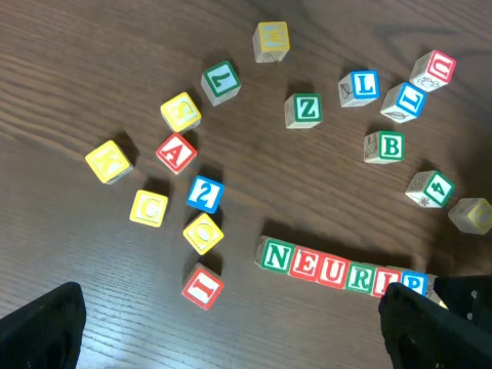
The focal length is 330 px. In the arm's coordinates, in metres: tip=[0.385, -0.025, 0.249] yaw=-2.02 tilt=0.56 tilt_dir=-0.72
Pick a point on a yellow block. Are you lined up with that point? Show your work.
Yellow block: pixel (149, 208)
Going straight down, the gripper lands at: (189, 238)
Gap right in the picture ≈ -0.039 m
Gap up in the picture ≈ 0.027 m
Picture right, in the arm's axes = (cos(yaw), sin(yaw)) = (cos(-2.02), sin(-2.02)) = (-0.434, -0.901)
Picture up, in the arm's axes = (-sin(yaw), cos(yaw)) = (0.901, -0.434)
Move = gap right × picture right + gap up × picture up = -0.039 × (-0.434, -0.901) + 0.027 × (0.901, -0.434) = (0.041, 0.023) m
Goal = tip + move = (0.385, -0.025) + (0.041, 0.023) = (0.426, -0.002) m
Distance to move = √(0.041² + 0.023²) = 0.047 m
Lined up (within 0.02 m)? 0.047 ≥ 0.02, so no
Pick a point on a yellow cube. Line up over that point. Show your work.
Yellow cube: pixel (203, 235)
Going straight down, the gripper lands at: (189, 238)
Gap right in the picture ≈ 0.013 m
Gap up in the picture ≈ 0.002 m
Picture right, in the arm's axes = (cos(yaw), sin(yaw)) = (cos(-2.02), sin(-2.02)) = (-0.434, -0.901)
Picture up, in the arm's axes = (-sin(yaw), cos(yaw)) = (0.901, -0.434)
Move = gap right × picture right + gap up × picture up = 0.013 × (-0.434, -0.901) + 0.002 × (0.901, -0.434) = (-0.004, -0.013) m
Goal = tip + move = (0.385, -0.025) + (-0.004, -0.013) = (0.381, -0.038) m
Distance to move = √((-0.004)² + (-0.013)²) = 0.014 m
Lined up already (within 0.02 m)? 0.014 < 0.02, so yes
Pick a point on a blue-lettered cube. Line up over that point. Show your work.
Blue-lettered cube: pixel (358, 85)
Going straight down, the gripper lands at: (189, 238)
Gap right in the picture ≈ 0.174 m
Gap up in the picture ≈ 0.158 m
Picture right, in the arm's axes = (cos(yaw), sin(yaw)) = (cos(-2.02), sin(-2.02)) = (-0.434, -0.901)
Picture up, in the arm's axes = (-sin(yaw), cos(yaw)) = (0.901, -0.434)
Move = gap right × picture right + gap up × picture up = 0.174 × (-0.434, -0.901) + 0.158 × (0.901, -0.434) = (0.067, -0.225) m
Goal = tip + move = (0.385, -0.025) + (0.067, -0.225) = (0.452, -0.250) m
Distance to move = √(0.067² + (-0.225)²) = 0.235 m
Lined up already (within 0.02 m)? 0.235 ≥ 0.02, so no
